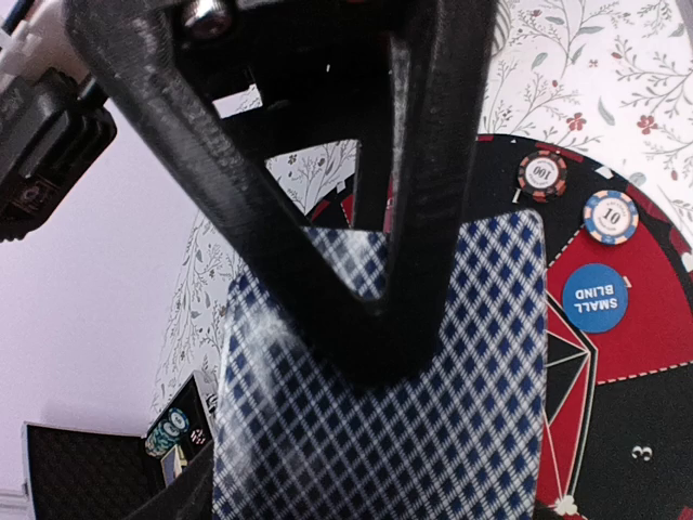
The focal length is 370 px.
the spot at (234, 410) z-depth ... 6.6 centimeters
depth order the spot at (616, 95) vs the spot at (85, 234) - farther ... The spot at (85, 234)
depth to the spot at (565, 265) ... 23.4 centimeters
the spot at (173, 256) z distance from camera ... 59.8 centimeters
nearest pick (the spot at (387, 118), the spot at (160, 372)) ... The spot at (387, 118)
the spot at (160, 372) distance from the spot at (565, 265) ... 61.9 centimeters
